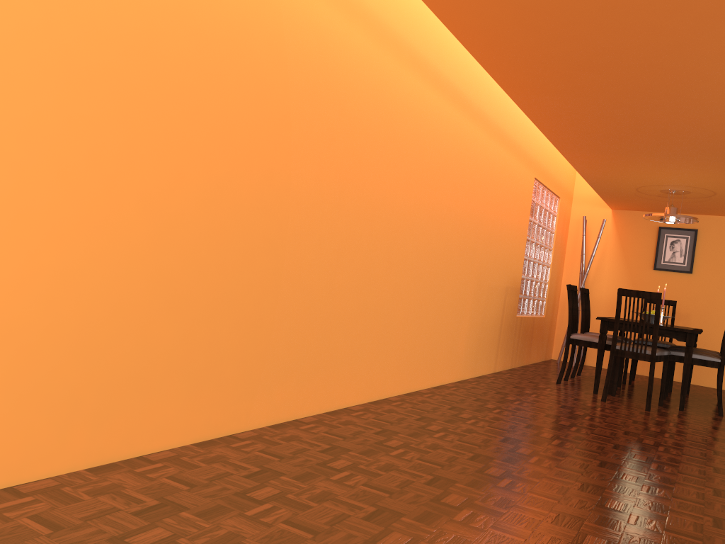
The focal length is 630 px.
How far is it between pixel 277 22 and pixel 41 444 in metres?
1.61

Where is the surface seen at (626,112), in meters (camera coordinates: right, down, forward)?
(1.43, -0.86, 3.40)

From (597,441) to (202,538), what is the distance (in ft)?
7.30

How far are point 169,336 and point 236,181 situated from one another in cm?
59

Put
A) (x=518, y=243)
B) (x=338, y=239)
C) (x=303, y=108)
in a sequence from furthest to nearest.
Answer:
(x=518, y=243)
(x=338, y=239)
(x=303, y=108)

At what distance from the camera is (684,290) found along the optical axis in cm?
642

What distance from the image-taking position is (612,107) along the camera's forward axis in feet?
11.0

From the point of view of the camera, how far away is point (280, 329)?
2.54m

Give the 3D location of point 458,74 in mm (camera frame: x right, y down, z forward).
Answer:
(584, -1205, 3823)

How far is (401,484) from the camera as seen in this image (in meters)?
2.03

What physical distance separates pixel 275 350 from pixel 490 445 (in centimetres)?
101

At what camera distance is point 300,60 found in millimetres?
2455

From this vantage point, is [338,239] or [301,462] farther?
[338,239]

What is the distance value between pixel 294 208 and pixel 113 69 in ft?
3.10

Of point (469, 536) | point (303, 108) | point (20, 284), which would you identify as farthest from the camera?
point (303, 108)

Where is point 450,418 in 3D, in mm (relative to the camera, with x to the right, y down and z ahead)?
(443, 735, 3156)

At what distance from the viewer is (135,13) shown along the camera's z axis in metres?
1.77

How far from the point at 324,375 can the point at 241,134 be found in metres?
1.19

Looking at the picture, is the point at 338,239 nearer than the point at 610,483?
No

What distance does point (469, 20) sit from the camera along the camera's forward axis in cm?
249

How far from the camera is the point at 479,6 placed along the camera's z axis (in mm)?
2362

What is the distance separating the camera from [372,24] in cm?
289

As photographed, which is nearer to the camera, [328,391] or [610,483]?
[610,483]
